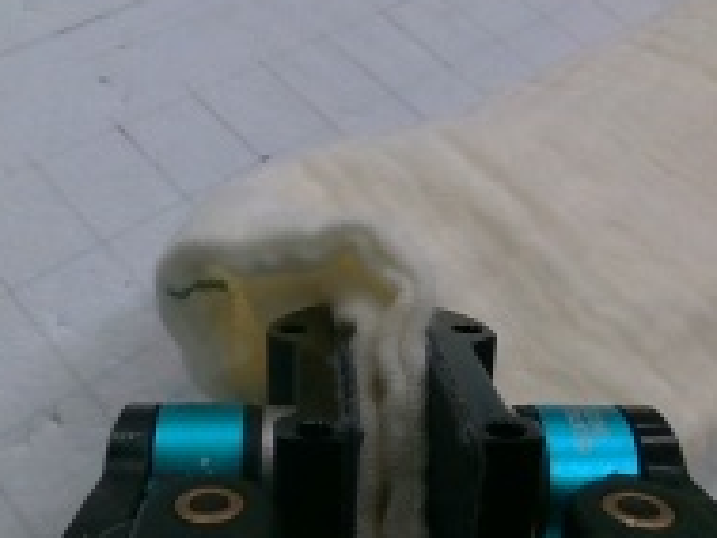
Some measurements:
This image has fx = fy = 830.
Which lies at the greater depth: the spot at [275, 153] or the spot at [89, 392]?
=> The spot at [275, 153]
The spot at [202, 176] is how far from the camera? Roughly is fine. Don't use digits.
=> Seven inches
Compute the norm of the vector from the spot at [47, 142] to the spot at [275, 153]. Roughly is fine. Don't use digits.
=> Two inches
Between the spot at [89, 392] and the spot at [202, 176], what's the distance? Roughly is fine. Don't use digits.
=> Two inches
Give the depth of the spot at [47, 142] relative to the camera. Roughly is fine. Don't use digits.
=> Seven inches
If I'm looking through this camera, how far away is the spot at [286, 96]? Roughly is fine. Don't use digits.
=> Seven inches
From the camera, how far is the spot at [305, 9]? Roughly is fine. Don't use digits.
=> Eight inches
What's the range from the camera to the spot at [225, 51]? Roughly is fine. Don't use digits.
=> Eight inches
